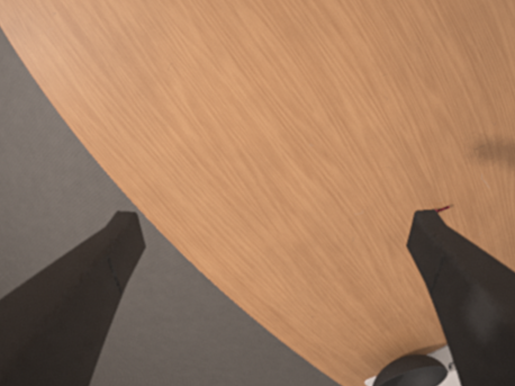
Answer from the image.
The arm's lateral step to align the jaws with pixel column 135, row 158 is 5 inches to the left.
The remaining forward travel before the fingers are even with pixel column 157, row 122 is 5 inches.
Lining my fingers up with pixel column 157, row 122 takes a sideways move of 4 inches to the left.
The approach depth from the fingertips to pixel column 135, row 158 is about 5 inches.
